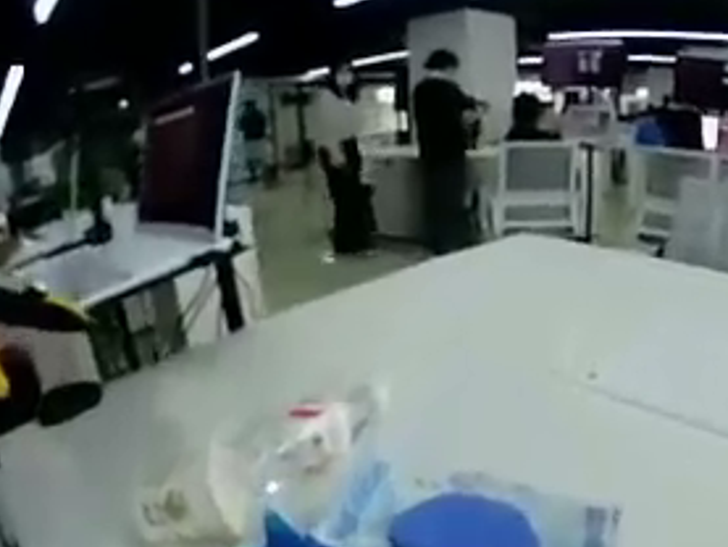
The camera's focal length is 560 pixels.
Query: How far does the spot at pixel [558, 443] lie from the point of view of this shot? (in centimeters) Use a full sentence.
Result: The distance between the lens and the spot at pixel [558, 443] is 46.8 centimeters.
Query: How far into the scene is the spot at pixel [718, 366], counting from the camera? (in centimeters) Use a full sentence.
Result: In camera coordinates, the spot at pixel [718, 366] has a depth of 57.1 centimeters.
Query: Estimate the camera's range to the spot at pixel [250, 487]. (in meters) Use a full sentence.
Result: The distance from the camera to the spot at pixel [250, 487] is 0.432 meters.
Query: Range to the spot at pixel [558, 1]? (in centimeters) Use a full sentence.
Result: The spot at pixel [558, 1] sits 526.7 centimeters from the camera.
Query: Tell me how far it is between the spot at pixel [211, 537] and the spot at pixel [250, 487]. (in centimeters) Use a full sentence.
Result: The 3D distance between the spot at pixel [211, 537] and the spot at pixel [250, 487] comes to 5.5 centimeters.
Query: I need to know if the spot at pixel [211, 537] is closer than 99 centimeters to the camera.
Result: Yes.
